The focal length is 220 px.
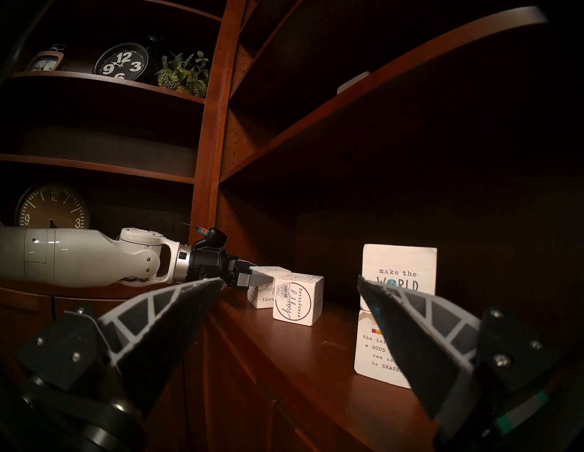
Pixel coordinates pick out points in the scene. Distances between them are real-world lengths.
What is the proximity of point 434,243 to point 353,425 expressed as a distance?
33.6 centimetres

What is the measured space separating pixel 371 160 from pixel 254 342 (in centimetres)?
33.1

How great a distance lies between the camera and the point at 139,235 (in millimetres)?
373

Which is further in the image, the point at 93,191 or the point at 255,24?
the point at 93,191

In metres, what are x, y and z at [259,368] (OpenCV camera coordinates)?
(-0.038, 0.193, 0.273)

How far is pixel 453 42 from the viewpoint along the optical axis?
0.118 meters

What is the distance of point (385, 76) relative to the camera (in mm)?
169

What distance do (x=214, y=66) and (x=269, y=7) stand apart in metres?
0.246

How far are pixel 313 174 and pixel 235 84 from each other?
17.80 inches

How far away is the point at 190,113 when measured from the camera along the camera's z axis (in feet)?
2.399

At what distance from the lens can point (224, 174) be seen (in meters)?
0.584

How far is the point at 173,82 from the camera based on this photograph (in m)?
0.673

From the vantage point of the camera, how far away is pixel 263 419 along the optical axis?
254 millimetres

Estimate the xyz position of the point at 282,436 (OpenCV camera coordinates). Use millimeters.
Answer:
(-7, 243, 211)

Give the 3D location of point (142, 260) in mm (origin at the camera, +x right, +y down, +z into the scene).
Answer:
(-254, 68, 362)

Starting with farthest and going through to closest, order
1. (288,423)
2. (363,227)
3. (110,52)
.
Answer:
1. (110,52)
2. (363,227)
3. (288,423)

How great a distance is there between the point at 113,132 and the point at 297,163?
79.8 centimetres

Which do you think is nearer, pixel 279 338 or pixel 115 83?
pixel 279 338

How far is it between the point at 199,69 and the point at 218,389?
95.2 centimetres

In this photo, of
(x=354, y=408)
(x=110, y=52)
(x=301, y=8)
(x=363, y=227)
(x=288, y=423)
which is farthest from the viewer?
(x=110, y=52)

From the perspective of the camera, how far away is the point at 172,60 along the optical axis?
72.5cm

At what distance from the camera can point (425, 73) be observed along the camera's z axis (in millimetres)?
150

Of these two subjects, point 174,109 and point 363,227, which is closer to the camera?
point 363,227
